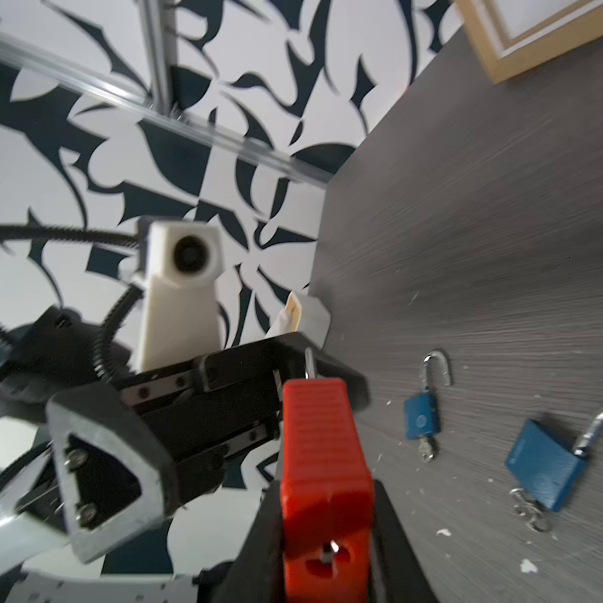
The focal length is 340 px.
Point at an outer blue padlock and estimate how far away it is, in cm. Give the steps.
Pixel: (543, 463)
Opposite edges: (524, 489), (560, 441)
Size in pixels = √((560 - 524)² + (489 - 441)²) = 60 px
True size ≈ 3.6 cm
Distance = focal length · true size / size in pixels = 340 · 3.6 / 60 = 20.4 cm
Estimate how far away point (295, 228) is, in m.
0.88
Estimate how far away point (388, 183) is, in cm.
52.2
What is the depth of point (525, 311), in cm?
25.1
